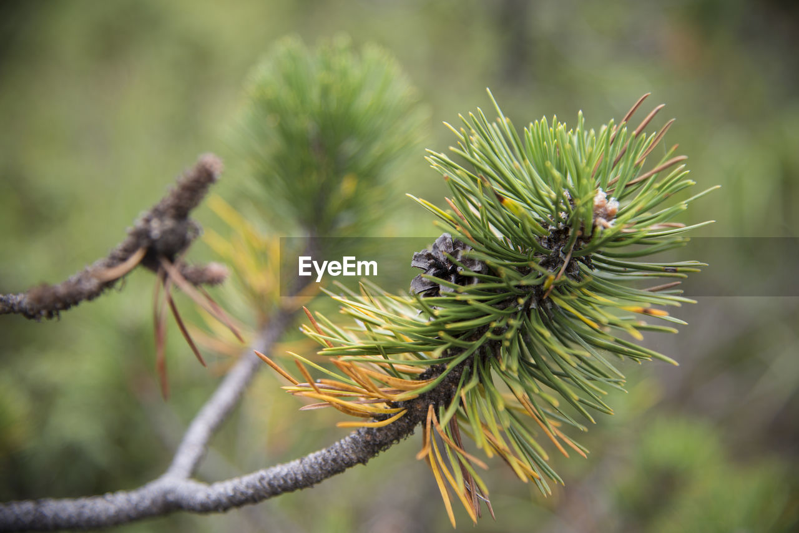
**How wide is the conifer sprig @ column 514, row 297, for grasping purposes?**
8.0 cm

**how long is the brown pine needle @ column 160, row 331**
4.9 cm

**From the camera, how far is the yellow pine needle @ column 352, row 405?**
14.7 cm

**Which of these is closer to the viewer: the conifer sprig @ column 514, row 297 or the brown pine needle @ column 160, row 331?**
the conifer sprig

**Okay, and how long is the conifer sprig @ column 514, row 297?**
12.3 cm

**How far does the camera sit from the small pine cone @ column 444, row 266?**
15.3 cm

